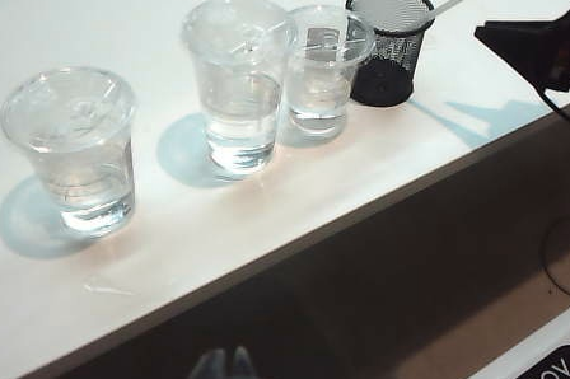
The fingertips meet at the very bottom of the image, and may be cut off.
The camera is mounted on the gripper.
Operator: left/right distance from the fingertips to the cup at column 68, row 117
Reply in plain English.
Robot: With respect to the gripper tips, the lateral displacement of the cup at column 68, row 117 is 0.155 m left.
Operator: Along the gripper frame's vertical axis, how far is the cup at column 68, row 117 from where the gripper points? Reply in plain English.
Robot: The TCP, moving up or down in the gripper's own frame to center on the cup at column 68, row 117, needs to go 0.113 m down.
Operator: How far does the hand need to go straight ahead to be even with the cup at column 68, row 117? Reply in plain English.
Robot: The fingertips would come level with the cup at column 68, row 117 after a forward move of 0.321 m.
